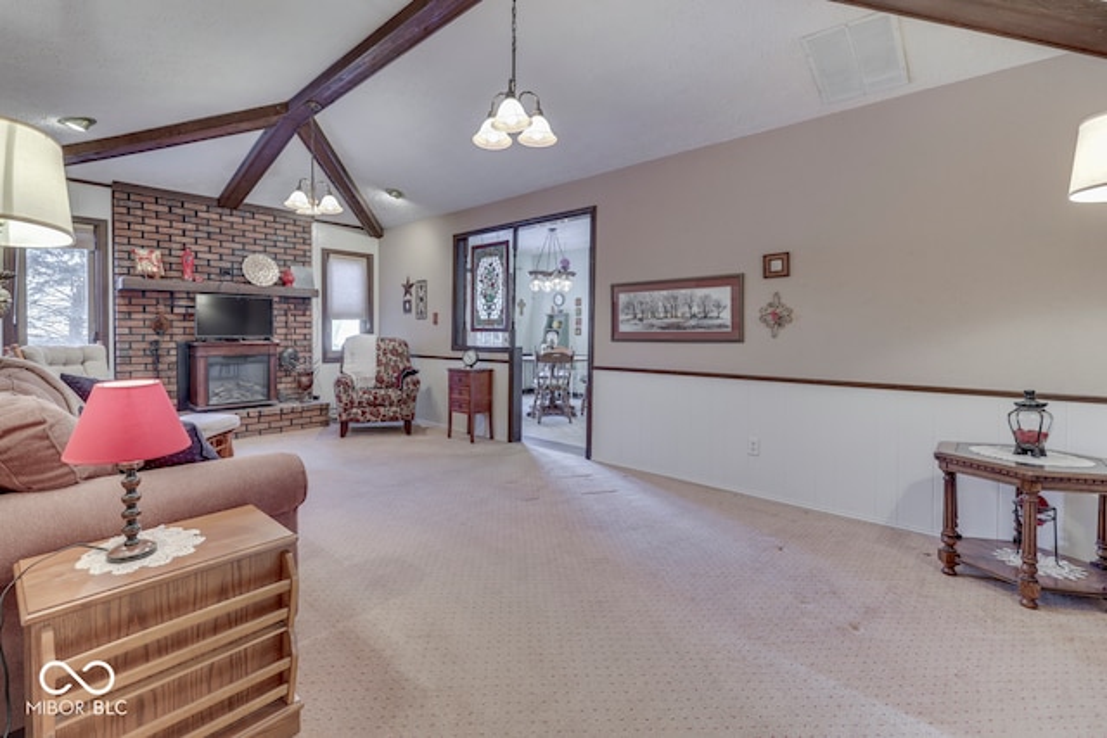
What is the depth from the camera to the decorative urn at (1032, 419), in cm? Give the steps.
Edges: (1030, 390), (1030, 455)
Physical size across the line of sight: about 30.4 cm
Size in pixels = 455 - 390 = 65 px
Focal length: about 530 px
Distance from the camera = focal length * physical size / size in pixels = 530 * 30.4 / 65 = 247.9 cm
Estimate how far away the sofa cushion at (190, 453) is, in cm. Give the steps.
Edges: (143, 467), (218, 455)
Physical size across the line of sight: about 26.9 cm
Size in pixels = sqrt((218 - 143)^2 + (467 - 455)^2) = 76 px
Distance from the camera = focal length * physical size / size in pixels = 530 * 26.9 / 76 = 187.6 cm
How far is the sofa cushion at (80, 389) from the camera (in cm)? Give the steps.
Edges: (61, 373), (87, 400)
Physical size across the line of sight: about 17.8 cm
Size in pixels = sqrt((87 - 61)^2 + (400 - 373)^2) = 37 px
Distance from the camera = focal length * physical size / size in pixels = 530 * 17.8 / 37 = 255.0 cm
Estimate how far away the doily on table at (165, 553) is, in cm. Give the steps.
Edges: (75, 568), (202, 535)
Physical size across the line of sight: about 33.3 cm
Size in pixels = sqrt((202 - 75)^2 + (568 - 535)^2) = 131 px
Distance from the camera = focal length * physical size / size in pixels = 530 * 33.3 / 131 = 134.7 cm
